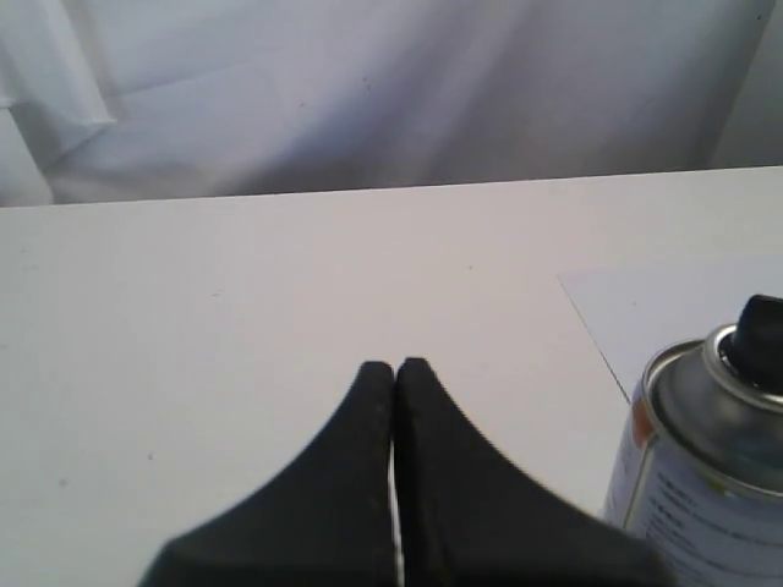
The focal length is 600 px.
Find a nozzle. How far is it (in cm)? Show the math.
Location: (761, 336)
Edge pixels: (751, 297), (751, 385)
Apparent size = 385 - 297 = 88 px
Real size ≈ 2.2 cm
Depth = focal length × real size / apparent size = 600 × 2.2 / 88 = 15.0 cm
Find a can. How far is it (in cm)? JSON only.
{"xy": [704, 470], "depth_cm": 15.4}
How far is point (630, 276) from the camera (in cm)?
44.5
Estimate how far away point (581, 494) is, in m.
0.30
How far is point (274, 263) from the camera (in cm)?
47.0
